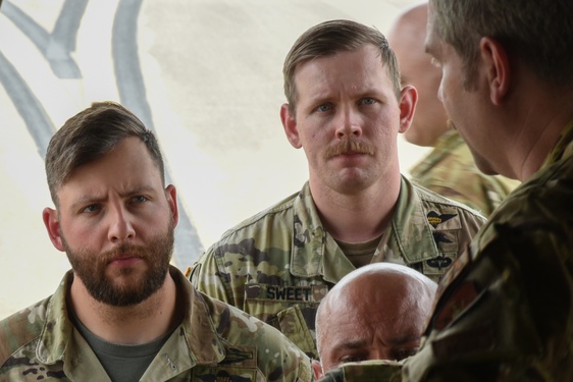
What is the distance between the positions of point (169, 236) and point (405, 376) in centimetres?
358

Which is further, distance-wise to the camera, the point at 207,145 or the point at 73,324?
the point at 207,145

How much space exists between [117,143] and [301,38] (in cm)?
159

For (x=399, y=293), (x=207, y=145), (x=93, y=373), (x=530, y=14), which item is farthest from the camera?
(x=207, y=145)

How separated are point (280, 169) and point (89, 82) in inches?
93.3

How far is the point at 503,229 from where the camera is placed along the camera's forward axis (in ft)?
9.38

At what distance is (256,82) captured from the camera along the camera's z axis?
67.1 feet

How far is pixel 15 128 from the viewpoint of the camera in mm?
18344

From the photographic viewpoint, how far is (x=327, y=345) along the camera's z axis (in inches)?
195

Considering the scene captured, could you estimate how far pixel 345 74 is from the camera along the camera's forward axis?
7555 millimetres

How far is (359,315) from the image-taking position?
16.2 feet

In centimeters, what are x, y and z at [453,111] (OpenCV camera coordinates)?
(24, -12, 352)

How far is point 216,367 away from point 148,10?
16.4 metres

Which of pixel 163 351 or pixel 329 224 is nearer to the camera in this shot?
pixel 163 351

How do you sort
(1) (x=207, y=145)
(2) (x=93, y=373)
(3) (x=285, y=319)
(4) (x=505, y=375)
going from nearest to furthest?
(4) (x=505, y=375)
(2) (x=93, y=373)
(3) (x=285, y=319)
(1) (x=207, y=145)

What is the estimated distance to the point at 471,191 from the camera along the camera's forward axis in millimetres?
8179

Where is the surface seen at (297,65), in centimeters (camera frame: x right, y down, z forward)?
(3, -40, 778)

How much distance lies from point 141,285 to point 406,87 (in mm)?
2257

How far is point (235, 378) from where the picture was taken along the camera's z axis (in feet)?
20.7

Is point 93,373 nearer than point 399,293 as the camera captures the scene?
No

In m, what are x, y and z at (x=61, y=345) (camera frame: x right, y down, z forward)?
(-0.57, 0.40, 6.21)

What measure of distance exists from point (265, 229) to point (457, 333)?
16.8 feet

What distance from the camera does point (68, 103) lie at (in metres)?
19.0
